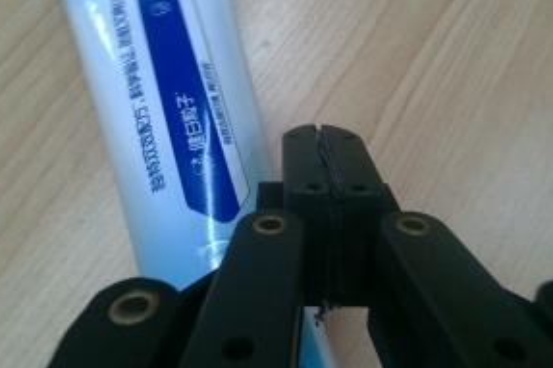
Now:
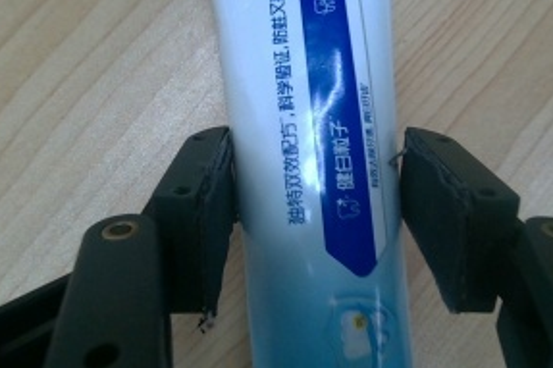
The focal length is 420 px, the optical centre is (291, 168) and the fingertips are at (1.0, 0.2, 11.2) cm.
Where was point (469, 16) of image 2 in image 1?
[322, 14]
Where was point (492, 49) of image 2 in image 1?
[347, 38]
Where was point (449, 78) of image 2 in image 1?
[311, 68]
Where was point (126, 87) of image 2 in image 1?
[11, 117]
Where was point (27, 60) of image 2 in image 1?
out of view
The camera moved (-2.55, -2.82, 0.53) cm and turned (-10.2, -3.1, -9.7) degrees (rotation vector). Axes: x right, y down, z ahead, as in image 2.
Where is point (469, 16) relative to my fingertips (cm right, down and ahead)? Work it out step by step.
In image 1: (322, 14)
Lens distortion: small
Corrected for the turn = (322, 14) rotated by (10.2, 3.1, 9.7) degrees = (383, -69)
Disparity in x = 383 - 469 = -86 px
Pixels from centre = 383 - 291 = 92 px
Depth = (focal length * move right - pixels from centre * move ahead) / disparity = (420 * (-2.55) - 92 * 0.53) / (-86) = (-1071 - 48.76) / (-86) = -1119.76 / (-86) = 13.0 cm
Right of the camera = (x - centre x) * depth / focal length = (469 - 291) * 13.0 / 420 = 5.5 cm
Down from the camera = (y - centre y) * depth / focal length = (16 - 168) * 13.0 / 420 = -4.7 cm
Offset = (right, down, depth) - fingertips = (5.5, -4.7, 13.0) - (1.0, 0.2, 11.2) = (4.5, -4.9, 1.8) cm
Between the fingers? no
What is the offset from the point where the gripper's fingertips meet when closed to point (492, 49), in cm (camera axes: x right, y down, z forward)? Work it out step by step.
In image 1: (347, 38)
Lens distortion: small
Corrected for the turn = (347, 38) rotated by (10.2, 3.1, 9.7) degrees = (405, -37)
Disparity in x = 405 - 492 = -87 px
Pixels from centre = 405 - 291 = 114 px
Depth = (focal length * move right - pixels from centre * move ahead) / disparity = (420 * (-2.55) - 114 * 0.53) / (-87) = (-1071 - 60.42) / (-87) = -1131.42 / (-87) = 13.0 cm
Right of the camera = (x - centre x) * depth / focal length = (492 - 291) * 13.0 / 420 = 6.2 cm
Down from the camera = (y - centre y) * depth / focal length = (49 - 168) * 13.0 / 420 = -3.7 cm
Offset = (right, down, depth) - fingertips = (6.2, -3.7, 13.0) - (1.0, 0.2, 11.2) = (5.2, -3.9, 1.8) cm
Between the fingers? no
